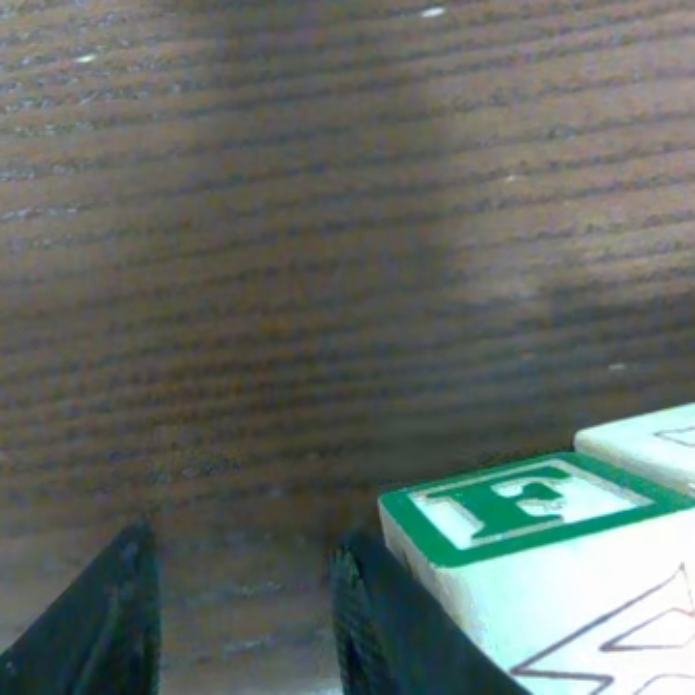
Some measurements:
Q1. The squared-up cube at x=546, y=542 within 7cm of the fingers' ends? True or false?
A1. True.

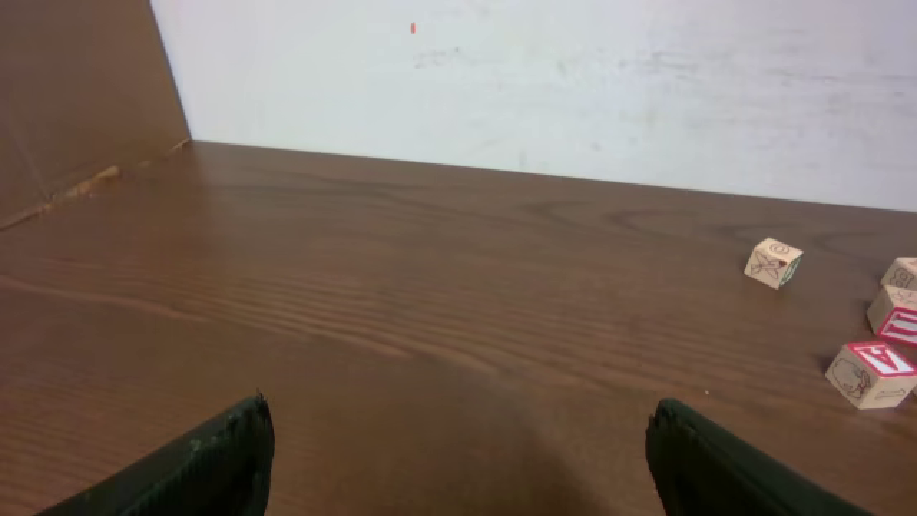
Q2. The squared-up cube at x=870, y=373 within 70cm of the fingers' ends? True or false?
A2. True.

